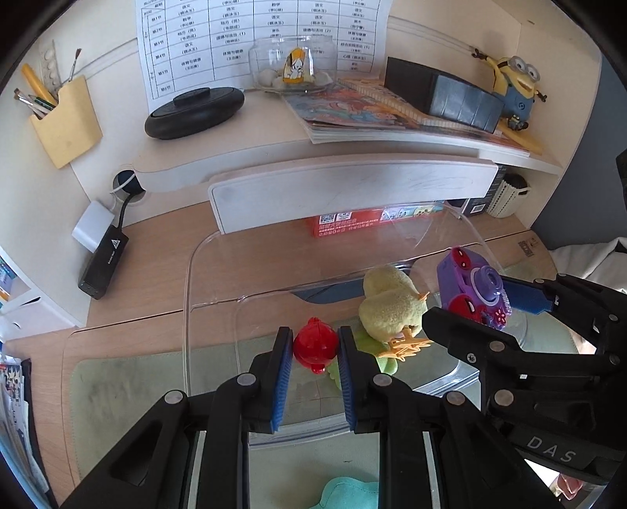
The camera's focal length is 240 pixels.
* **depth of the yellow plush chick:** 18.1cm
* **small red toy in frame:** Yep
